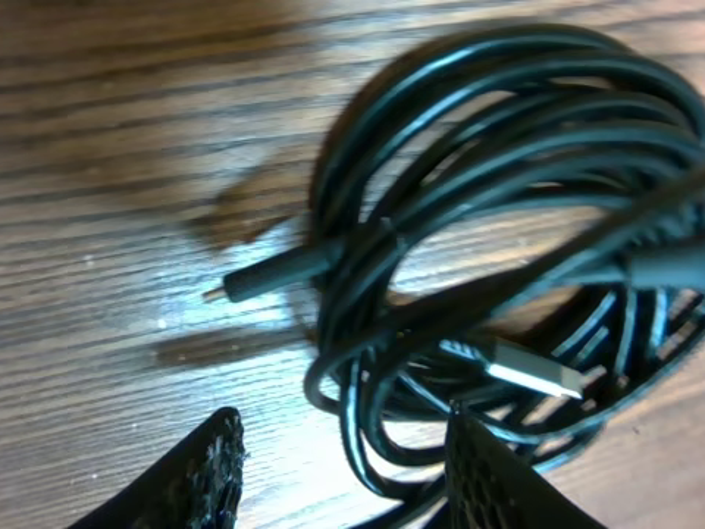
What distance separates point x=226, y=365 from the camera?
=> 12.9 centimeters
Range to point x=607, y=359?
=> 13.6 centimeters
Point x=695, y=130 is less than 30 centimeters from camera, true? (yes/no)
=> yes
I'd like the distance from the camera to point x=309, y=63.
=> 9.1 centimeters
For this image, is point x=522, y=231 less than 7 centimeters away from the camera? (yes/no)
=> no
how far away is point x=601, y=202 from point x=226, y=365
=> 10.1 centimeters
